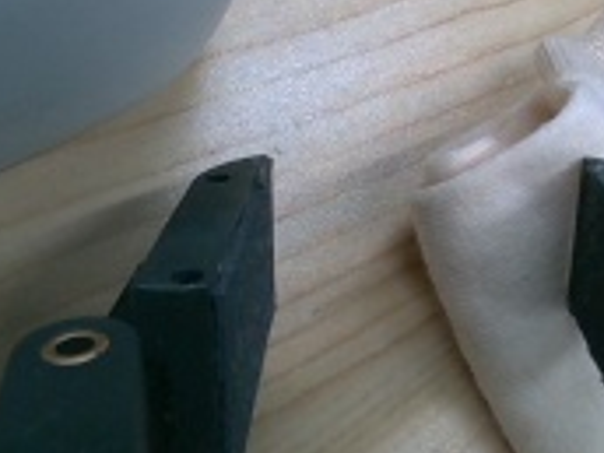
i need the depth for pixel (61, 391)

0.063 metres.

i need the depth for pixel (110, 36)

0.089 metres.

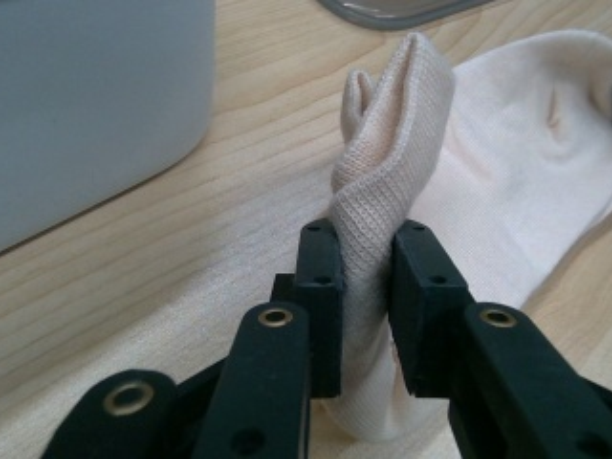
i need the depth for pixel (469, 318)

0.068 metres.

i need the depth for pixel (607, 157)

0.172 metres.

